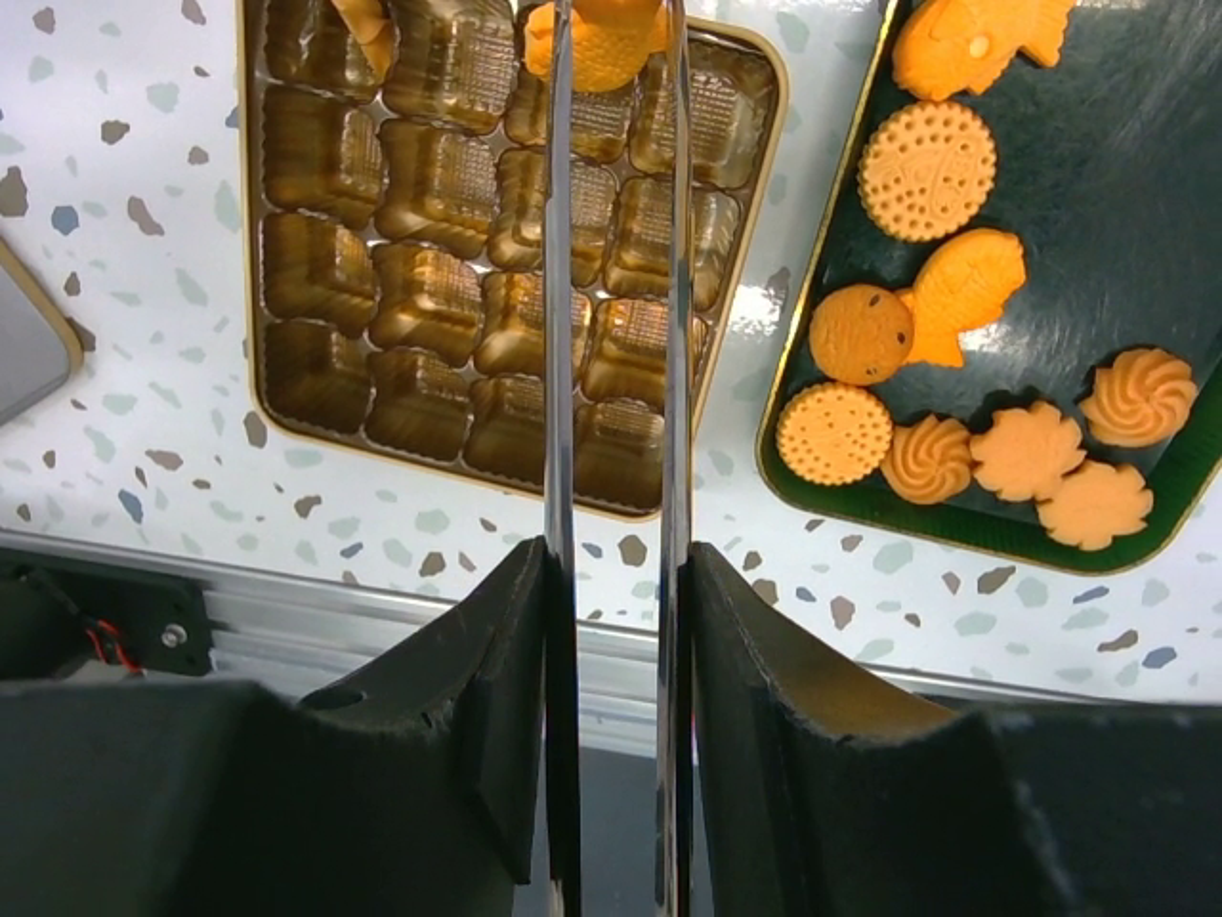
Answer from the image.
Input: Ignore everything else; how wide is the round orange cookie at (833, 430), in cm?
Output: 4.7 centimetres
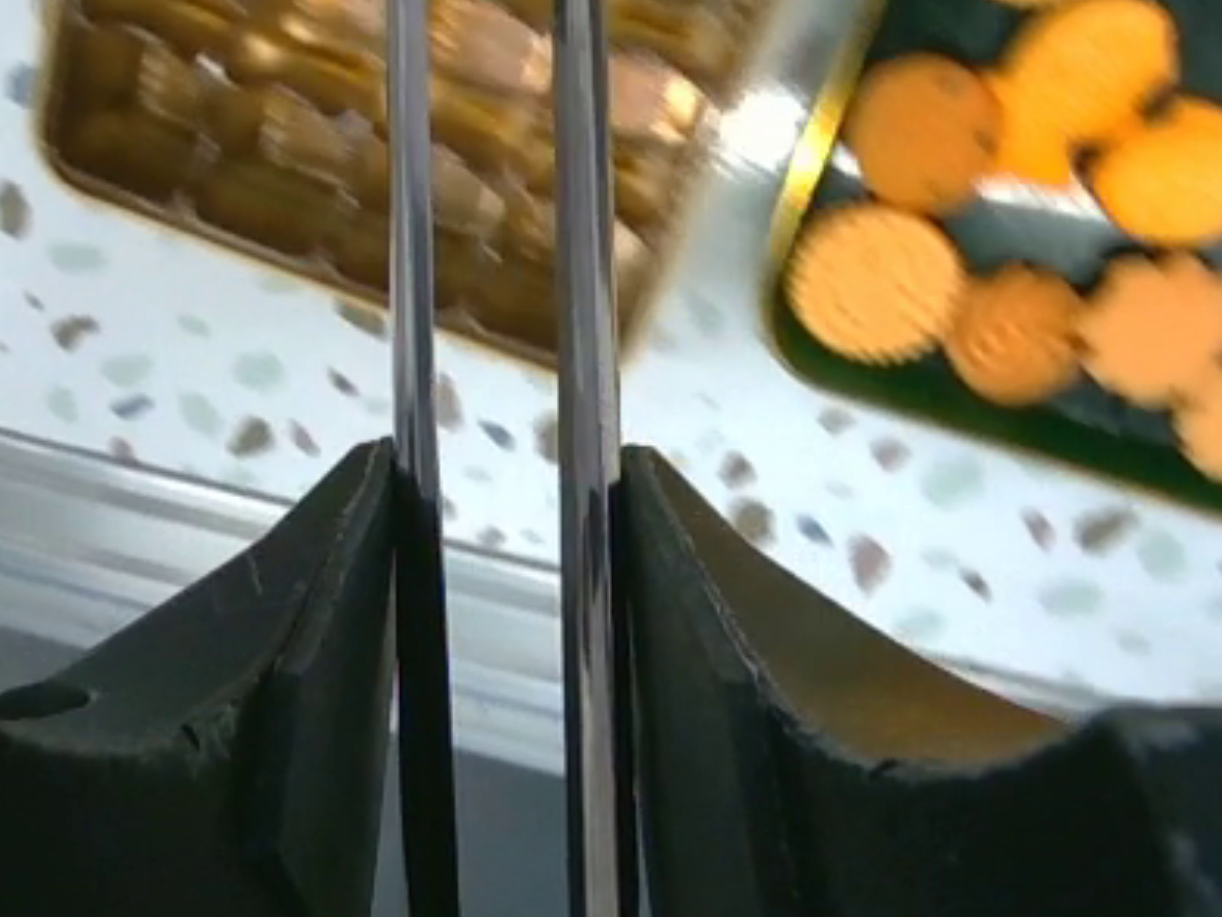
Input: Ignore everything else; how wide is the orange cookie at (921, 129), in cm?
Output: 3.9 centimetres
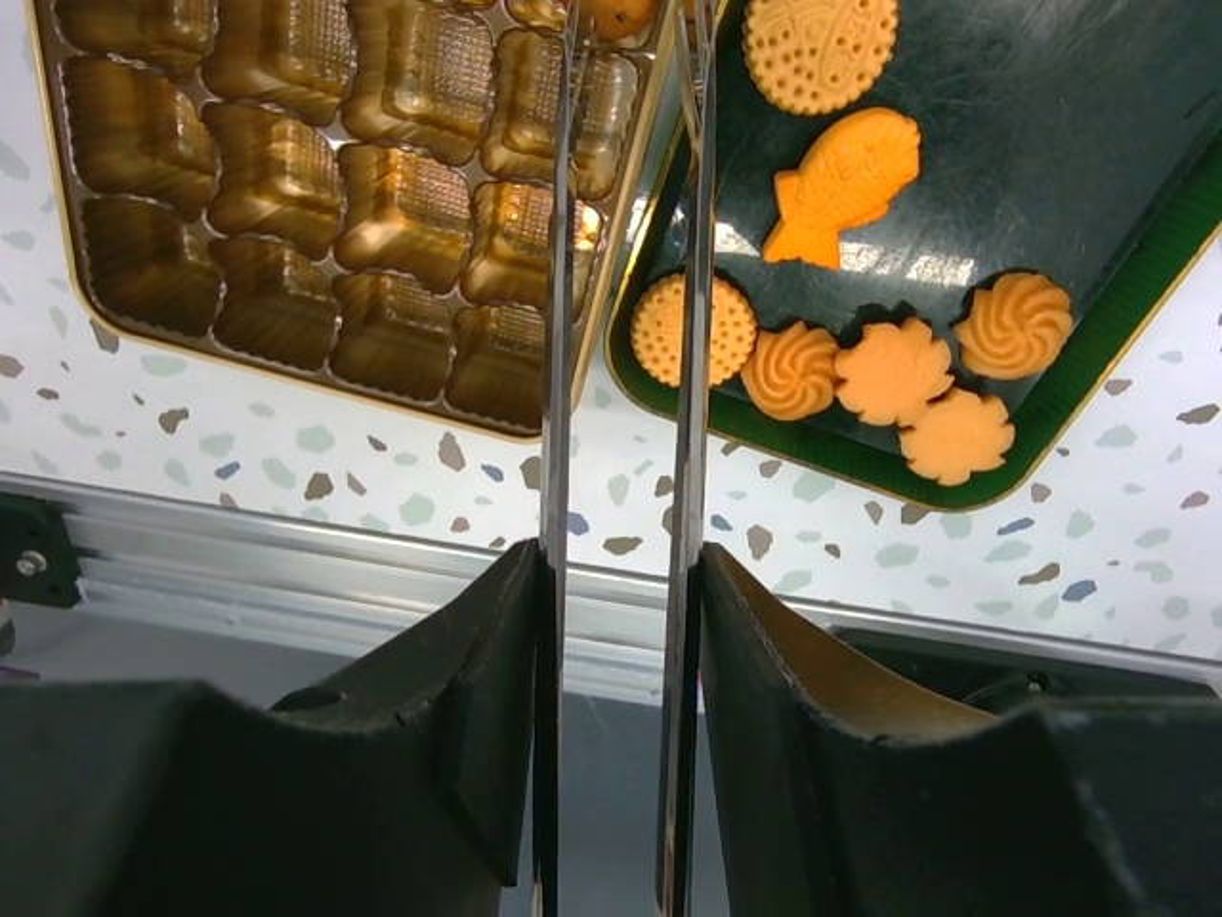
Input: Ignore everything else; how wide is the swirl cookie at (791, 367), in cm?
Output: 3.6 centimetres
